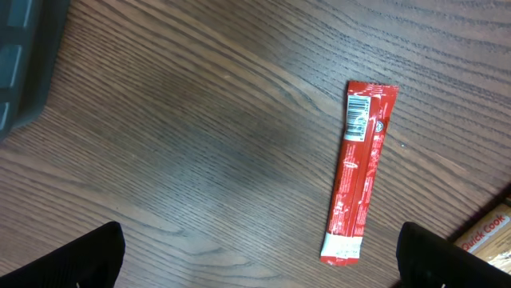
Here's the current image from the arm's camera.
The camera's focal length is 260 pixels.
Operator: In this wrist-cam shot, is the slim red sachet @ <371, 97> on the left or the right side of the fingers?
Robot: I'd say right.
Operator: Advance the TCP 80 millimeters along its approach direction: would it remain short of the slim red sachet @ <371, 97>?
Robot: Yes
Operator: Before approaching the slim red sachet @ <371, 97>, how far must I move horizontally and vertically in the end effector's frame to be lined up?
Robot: It's 84 millimeters right and 21 millimeters up in the gripper's frame.
